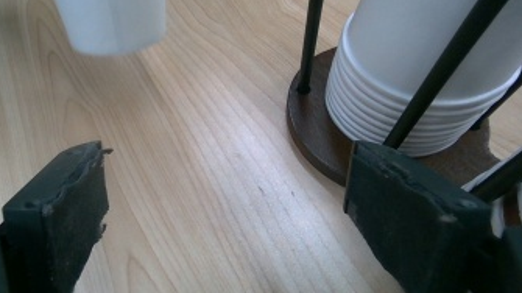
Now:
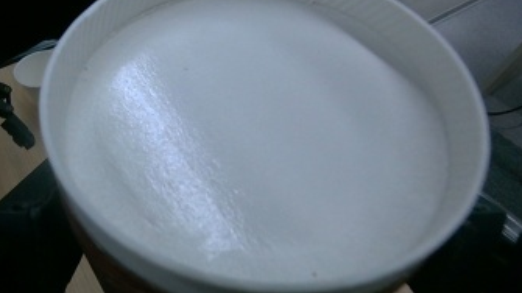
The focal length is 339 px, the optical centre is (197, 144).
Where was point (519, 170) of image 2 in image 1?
out of view
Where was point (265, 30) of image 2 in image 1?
out of view
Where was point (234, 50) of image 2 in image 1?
out of view
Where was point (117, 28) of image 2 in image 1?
out of view
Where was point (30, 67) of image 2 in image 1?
out of view
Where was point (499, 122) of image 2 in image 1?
out of view
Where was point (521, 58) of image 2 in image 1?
out of view
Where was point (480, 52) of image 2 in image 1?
out of view
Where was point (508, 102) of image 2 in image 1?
out of view
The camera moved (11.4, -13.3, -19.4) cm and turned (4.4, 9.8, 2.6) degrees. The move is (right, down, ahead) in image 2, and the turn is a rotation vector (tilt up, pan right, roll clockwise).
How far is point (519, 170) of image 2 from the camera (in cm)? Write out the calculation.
In image 1: out of view, so can't triangulate
Depth ≈ 117.7 cm
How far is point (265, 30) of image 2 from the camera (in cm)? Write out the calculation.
In image 1: out of view, so can't triangulate
Depth ≈ 9.8 cm
